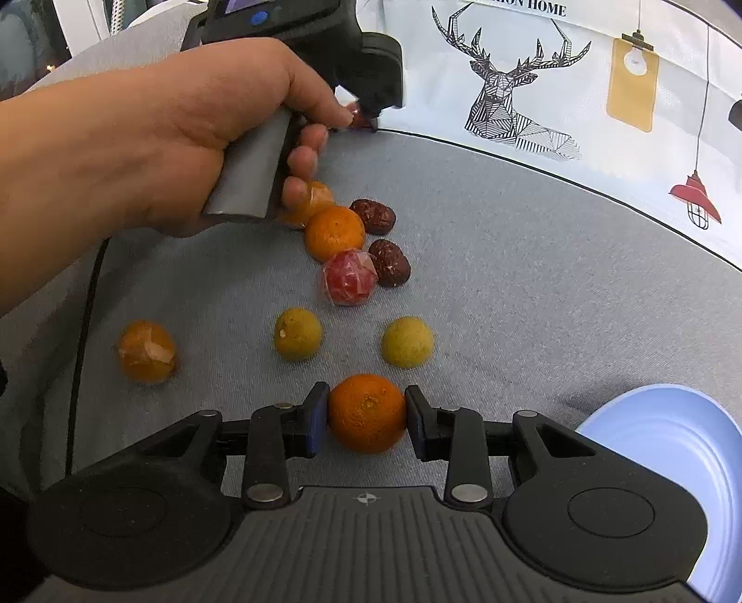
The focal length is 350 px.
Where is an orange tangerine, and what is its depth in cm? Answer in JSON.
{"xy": [366, 420], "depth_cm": 11.7}
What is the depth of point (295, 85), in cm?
12.8
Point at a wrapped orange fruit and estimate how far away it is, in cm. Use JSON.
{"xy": [146, 352], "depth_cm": 16.5}
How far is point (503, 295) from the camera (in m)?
0.20
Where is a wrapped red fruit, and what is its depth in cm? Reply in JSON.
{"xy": [348, 279], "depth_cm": 18.8}
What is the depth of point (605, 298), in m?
0.20
